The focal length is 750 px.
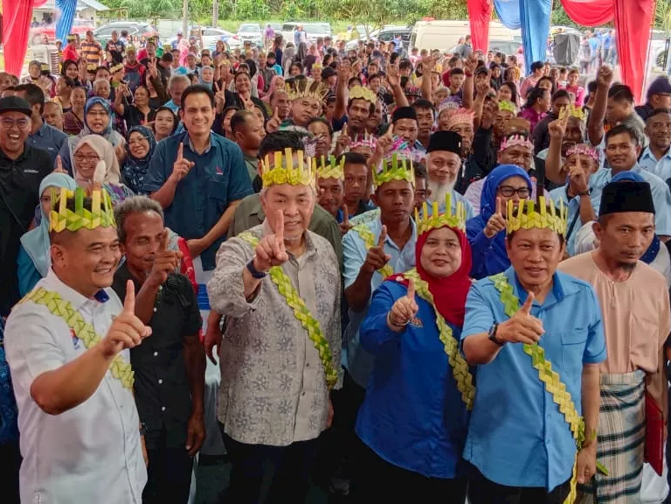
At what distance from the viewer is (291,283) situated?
2.53 meters

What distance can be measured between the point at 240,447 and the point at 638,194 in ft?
5.23

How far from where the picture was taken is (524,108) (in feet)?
25.9

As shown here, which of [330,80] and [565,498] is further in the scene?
[330,80]

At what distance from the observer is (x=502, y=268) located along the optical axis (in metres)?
3.13

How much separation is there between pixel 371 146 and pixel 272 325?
2.07m

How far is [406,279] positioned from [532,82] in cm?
1055

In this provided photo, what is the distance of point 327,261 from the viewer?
2.65 meters

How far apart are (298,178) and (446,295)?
62 centimetres

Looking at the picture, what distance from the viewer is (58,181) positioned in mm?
3261

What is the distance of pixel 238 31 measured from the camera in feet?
91.3

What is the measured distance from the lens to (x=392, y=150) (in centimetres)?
491

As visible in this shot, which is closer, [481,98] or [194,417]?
[194,417]

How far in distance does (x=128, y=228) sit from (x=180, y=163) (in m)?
1.43

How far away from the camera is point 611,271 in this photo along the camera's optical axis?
266 cm

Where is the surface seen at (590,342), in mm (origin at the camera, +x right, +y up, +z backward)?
(796, -284, -2427)

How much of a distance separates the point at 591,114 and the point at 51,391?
194 inches

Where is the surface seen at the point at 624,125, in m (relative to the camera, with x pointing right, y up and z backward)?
(1.57, 0.69, -4.23)

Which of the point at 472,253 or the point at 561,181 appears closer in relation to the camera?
the point at 472,253

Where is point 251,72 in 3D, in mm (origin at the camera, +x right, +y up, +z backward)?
(-1371, 2912, -12044)

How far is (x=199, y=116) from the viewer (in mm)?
4180

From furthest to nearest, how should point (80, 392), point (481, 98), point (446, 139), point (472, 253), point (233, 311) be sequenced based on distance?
point (481, 98)
point (446, 139)
point (472, 253)
point (233, 311)
point (80, 392)

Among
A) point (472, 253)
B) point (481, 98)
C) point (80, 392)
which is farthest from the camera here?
point (481, 98)
